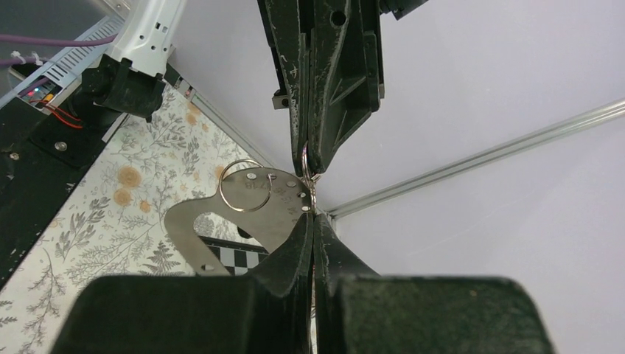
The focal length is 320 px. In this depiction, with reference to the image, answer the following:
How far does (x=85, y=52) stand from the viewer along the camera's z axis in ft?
1.802

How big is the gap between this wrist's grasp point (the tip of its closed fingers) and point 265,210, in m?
0.024

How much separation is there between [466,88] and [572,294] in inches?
19.77

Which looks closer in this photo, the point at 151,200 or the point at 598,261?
the point at 151,200

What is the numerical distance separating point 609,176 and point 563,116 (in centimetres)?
19.2

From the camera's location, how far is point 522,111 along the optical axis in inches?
32.36

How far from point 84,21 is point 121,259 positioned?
0.437 metres

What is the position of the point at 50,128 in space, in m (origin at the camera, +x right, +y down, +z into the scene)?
(-0.380, -0.074, 0.451)

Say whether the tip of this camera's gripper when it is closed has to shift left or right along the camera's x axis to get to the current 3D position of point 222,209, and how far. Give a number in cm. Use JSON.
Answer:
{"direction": "left", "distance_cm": 4.3}

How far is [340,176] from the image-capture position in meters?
1.036

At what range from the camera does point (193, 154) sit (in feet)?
2.215

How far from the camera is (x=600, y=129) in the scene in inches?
31.13

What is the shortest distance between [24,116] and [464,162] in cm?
99.1

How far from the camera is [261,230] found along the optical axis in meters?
0.161

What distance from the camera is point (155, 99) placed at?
1.542 ft

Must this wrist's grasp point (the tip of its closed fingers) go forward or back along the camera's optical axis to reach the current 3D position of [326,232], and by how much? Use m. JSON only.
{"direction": "back", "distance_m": 0.033}

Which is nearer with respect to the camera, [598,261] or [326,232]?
[326,232]

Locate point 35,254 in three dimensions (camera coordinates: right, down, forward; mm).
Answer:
(-348, 91, 391)

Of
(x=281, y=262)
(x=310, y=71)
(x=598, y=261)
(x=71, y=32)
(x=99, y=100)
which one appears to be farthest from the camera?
(x=598, y=261)

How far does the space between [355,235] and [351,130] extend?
0.894 meters

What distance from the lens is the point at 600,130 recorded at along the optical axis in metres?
0.789

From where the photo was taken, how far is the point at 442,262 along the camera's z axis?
83.4cm

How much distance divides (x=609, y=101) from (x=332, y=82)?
3.163 feet

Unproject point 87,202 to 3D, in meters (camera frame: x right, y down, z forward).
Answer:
(-0.335, 0.032, 0.463)

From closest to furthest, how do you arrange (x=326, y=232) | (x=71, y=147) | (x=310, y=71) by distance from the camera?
(x=326, y=232), (x=310, y=71), (x=71, y=147)

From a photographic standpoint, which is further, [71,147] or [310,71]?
[71,147]

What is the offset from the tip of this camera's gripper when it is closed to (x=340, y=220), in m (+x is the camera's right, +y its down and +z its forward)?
(0.091, 0.123, 0.993)
